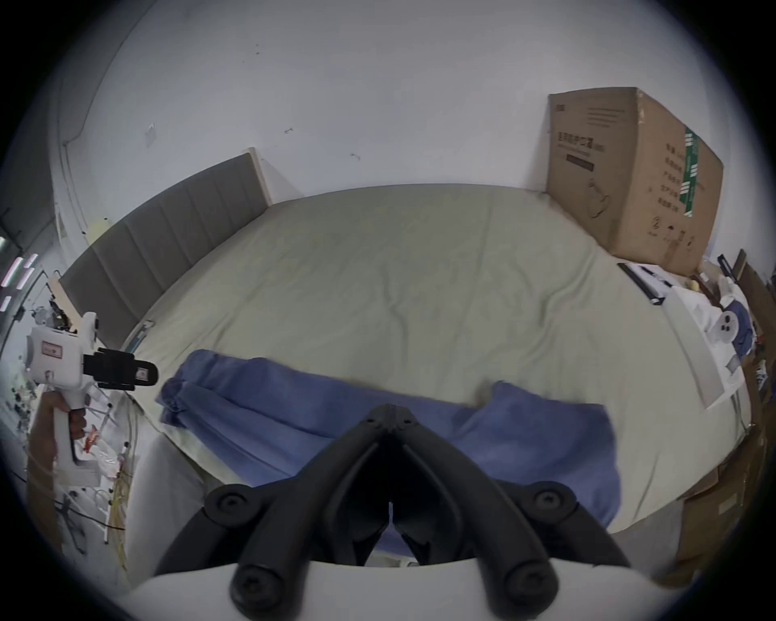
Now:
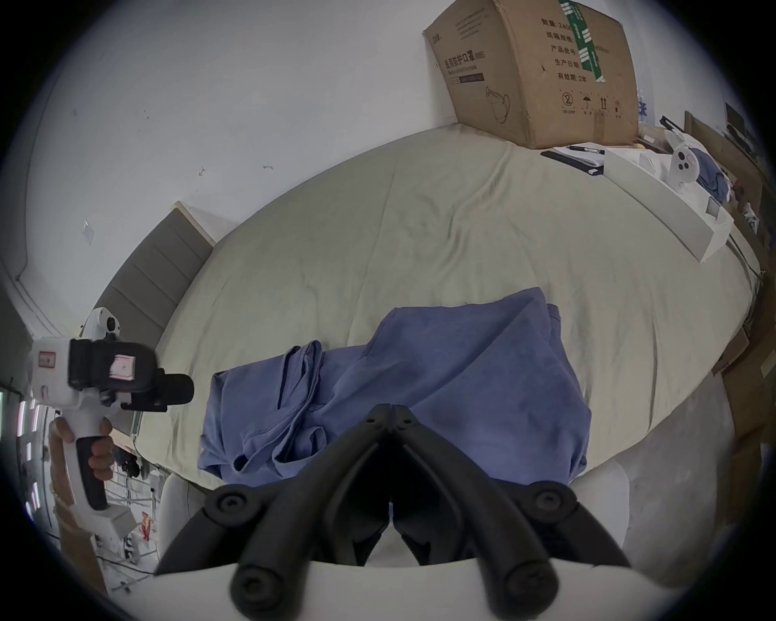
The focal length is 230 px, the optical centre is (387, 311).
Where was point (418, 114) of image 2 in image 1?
[515, 169]
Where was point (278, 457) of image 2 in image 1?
hidden
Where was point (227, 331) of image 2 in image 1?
[279, 314]
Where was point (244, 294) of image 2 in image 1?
[307, 281]
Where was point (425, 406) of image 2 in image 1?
[509, 477]
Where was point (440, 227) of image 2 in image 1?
[533, 309]
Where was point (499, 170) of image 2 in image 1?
[584, 269]
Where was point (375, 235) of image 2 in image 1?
[471, 289]
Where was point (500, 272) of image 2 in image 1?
[574, 376]
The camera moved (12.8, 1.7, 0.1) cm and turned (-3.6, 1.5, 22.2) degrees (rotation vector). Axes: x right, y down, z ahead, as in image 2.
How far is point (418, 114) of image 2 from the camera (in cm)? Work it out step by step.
Same point in image 1: (515, 169)
Lens distortion: too large to triangulate
Depth ≈ 78.1 cm
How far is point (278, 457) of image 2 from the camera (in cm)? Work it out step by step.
Same point in image 1: hidden, so can't triangulate
Depth ≈ 18.0 cm
